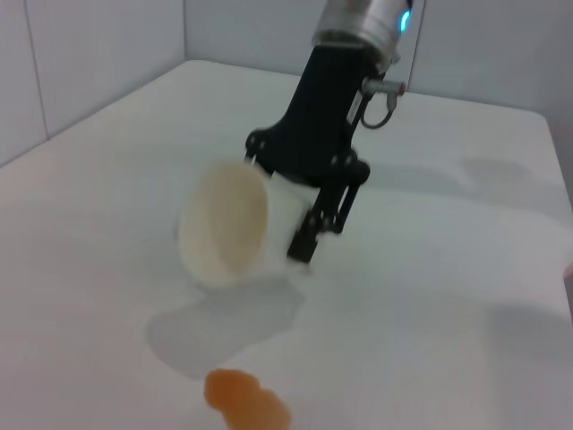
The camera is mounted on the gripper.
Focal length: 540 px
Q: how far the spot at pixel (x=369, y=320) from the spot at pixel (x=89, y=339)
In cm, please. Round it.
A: 21 centimetres
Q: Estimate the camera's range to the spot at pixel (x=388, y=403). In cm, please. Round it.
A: 36 centimetres
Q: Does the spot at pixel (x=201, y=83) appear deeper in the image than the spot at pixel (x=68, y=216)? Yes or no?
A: Yes
